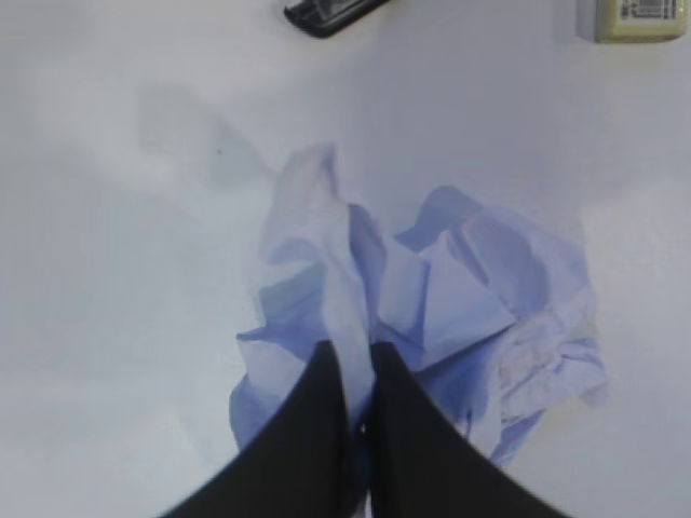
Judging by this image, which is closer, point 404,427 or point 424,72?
point 404,427

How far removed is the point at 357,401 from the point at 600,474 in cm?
12.9

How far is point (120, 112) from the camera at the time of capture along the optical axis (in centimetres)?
16.4

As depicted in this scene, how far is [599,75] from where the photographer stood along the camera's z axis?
164 mm

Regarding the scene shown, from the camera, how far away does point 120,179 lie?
0.167 m

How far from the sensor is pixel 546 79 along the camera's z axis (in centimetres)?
16.4

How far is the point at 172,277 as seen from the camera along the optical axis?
0.172m

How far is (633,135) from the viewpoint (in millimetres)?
167

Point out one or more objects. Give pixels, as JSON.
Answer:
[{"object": "waste paper", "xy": [454, 292]}]

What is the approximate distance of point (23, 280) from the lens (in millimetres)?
172

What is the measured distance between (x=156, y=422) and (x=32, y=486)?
1.94 inches

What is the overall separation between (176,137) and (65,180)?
1.48 inches

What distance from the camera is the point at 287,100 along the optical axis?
0.164 meters

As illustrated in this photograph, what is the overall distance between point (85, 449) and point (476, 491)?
0.528ft

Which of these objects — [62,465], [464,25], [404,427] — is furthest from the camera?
[62,465]

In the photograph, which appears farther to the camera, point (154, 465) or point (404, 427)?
point (154, 465)

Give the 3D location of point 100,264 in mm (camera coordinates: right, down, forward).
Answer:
(-79, 8, 172)

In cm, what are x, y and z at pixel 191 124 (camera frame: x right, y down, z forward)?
(-4.8, -3.6, 16.5)
